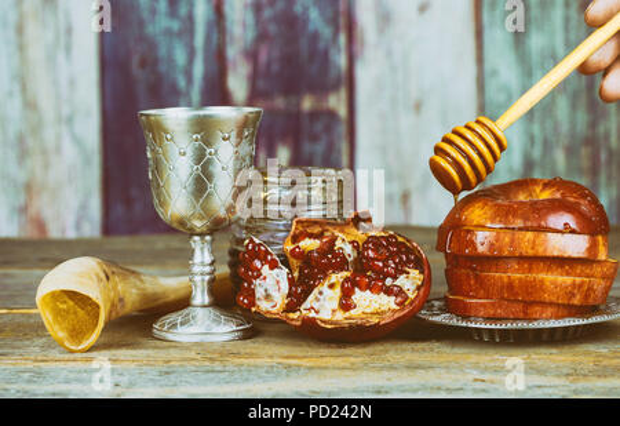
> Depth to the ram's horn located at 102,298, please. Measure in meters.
About 0.694 meters.
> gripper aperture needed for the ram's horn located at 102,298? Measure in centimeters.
About 4.8 centimeters.
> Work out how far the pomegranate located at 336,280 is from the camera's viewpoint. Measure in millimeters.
About 709 millimeters.
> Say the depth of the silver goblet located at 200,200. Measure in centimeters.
About 71.9 centimeters.
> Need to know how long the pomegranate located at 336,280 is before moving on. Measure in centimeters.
About 10.9 centimeters.
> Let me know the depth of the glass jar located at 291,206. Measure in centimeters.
About 76.9 centimeters.
